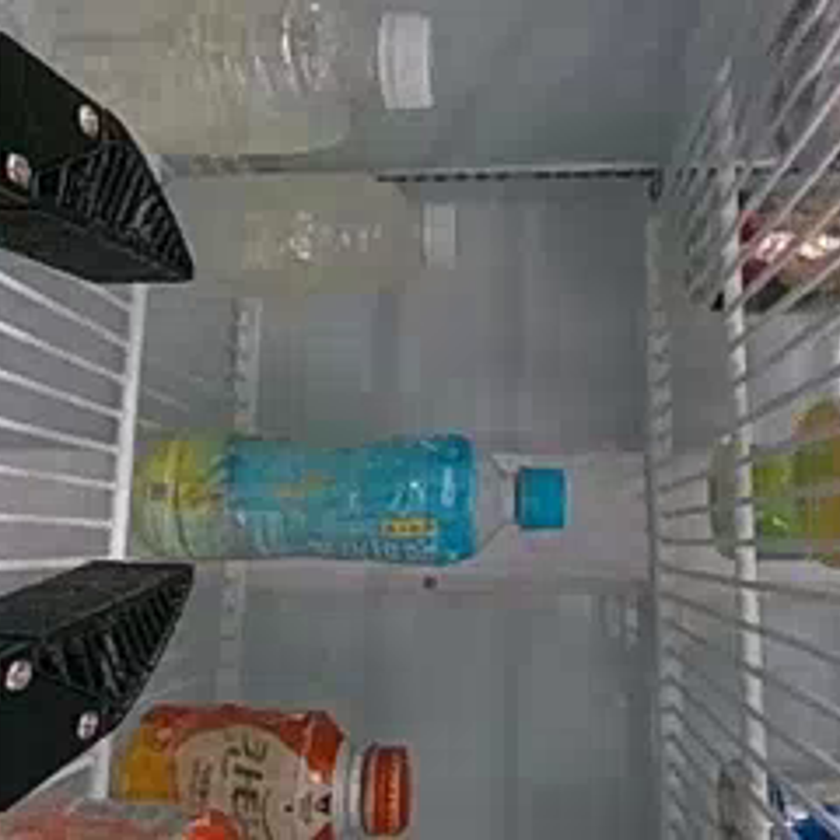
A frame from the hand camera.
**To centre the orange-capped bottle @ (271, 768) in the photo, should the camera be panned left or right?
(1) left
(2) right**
1

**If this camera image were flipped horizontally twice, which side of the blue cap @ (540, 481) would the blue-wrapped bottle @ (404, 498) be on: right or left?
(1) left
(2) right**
1

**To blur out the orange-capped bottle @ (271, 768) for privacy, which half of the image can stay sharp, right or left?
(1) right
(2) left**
1

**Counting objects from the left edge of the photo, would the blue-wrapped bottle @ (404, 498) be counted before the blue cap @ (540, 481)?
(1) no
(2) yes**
2

